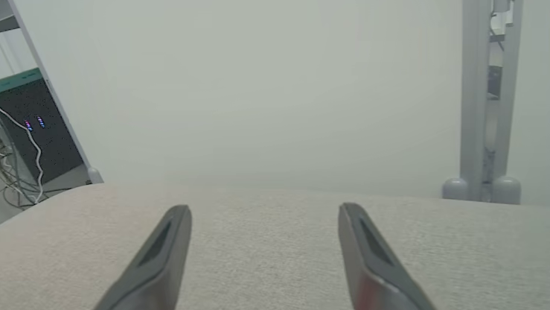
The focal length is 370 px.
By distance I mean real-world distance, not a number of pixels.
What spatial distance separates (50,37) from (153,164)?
0.41 meters

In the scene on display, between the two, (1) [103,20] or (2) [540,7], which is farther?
(1) [103,20]

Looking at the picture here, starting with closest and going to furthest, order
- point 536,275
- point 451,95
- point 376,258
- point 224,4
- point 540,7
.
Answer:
1. point 376,258
2. point 536,275
3. point 540,7
4. point 451,95
5. point 224,4

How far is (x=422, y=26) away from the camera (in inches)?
21.94

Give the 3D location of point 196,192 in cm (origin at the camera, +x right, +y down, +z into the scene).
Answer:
(-10.5, 5.0, 47.9)

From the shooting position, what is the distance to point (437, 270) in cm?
25.8

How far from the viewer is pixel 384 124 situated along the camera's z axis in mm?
637

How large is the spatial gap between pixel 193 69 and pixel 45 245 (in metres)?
0.46

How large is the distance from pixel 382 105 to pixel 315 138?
13.8cm

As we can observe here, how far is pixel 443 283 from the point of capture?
24.5cm

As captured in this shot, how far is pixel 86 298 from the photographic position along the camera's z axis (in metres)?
0.30

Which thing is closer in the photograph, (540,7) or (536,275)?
(536,275)

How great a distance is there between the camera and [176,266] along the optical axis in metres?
0.09

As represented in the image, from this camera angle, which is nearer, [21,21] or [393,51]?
[393,51]

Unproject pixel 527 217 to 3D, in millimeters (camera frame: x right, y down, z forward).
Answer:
(207, 52, 306)

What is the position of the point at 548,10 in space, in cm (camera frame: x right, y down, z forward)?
(35.1, -18.6, 49.1)

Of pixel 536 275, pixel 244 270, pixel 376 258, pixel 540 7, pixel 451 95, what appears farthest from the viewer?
pixel 451 95

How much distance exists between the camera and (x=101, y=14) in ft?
2.66

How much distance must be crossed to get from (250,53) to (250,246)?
45.5cm

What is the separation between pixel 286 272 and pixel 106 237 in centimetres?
23.9

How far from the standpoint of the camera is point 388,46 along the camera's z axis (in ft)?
1.93

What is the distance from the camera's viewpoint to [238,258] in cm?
31.4

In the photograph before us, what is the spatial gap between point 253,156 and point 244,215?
404 mm
